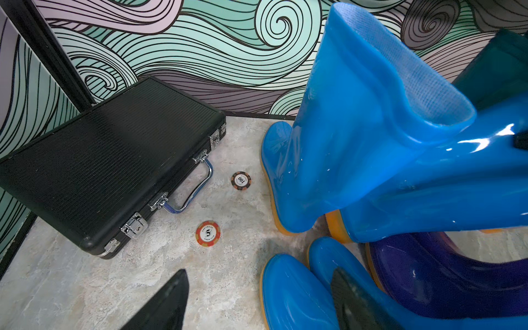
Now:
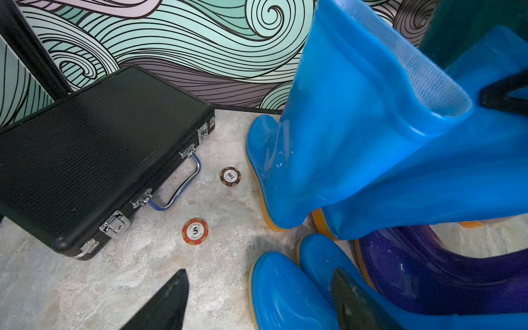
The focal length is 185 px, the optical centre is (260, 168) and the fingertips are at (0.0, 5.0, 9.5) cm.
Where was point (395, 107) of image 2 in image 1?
[392, 116]
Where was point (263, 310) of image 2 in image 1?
[274, 311]
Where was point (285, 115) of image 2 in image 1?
[298, 123]
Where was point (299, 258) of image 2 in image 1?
[309, 261]
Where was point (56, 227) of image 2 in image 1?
[83, 227]
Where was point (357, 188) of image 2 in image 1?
[361, 194]
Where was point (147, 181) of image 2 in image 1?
[163, 185]
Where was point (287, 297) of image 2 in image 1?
[297, 298]
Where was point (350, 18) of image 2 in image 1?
[354, 31]
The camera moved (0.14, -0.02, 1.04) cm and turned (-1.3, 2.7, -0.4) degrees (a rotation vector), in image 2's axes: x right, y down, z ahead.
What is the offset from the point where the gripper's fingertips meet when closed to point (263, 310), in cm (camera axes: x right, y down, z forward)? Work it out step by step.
Same point in image 1: (274, 311)
Lens distortion: small
Without the rotation = (274, 311) rotated by (1.3, -2.7, 0.4) degrees = (264, 304)
Disparity in y = 304 − 310 = -6 px, too small to triangulate
Depth by eye ≈ 22.9 cm
Right of the camera ≈ 0.4 cm
Down from the camera ≈ 16.4 cm
From the fingertips = (right, down, depth) − fingertips = (0.4, 16.4, 22.9) − (0.0, 5.0, 9.5) = (0.4, 11.4, 13.4) cm
Is that point where the fingertips would close? no
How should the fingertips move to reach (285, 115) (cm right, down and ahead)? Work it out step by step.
Same point in image 1: (298, 123)
Lens distortion: small
Without the rotation = (298, 123) rotated by (1.3, -2.7, 0.4) degrees = (290, 119)
Disparity in x = 290 − 285 = 5 px, too small to triangulate
Depth by eye ≈ 21.9 cm
Right of the camera ≈ 3.0 cm
Down from the camera ≈ -5.8 cm
From the fingertips = (right, down, depth) − fingertips = (3.0, -5.8, 21.9) − (0.0, 5.0, 9.5) = (3.0, -10.8, 12.4) cm
Is that point where the fingertips would close? no
